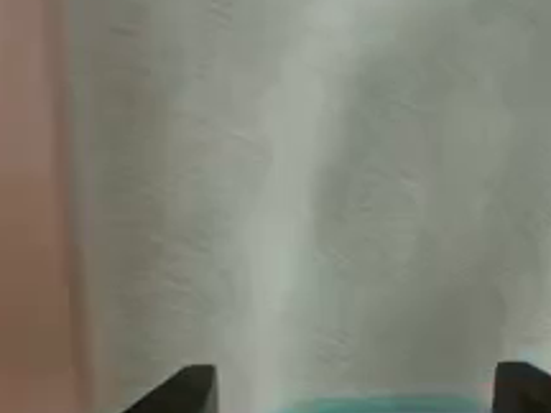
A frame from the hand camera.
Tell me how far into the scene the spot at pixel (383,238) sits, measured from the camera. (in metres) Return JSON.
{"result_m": 0.215}
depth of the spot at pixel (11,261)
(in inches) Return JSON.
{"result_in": 7.0}
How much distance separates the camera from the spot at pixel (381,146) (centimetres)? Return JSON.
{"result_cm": 21.5}
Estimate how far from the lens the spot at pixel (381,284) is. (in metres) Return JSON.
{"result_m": 0.214}
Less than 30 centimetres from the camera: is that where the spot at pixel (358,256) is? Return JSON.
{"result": true}
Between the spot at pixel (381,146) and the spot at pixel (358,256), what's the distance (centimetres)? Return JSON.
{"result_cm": 2.9}
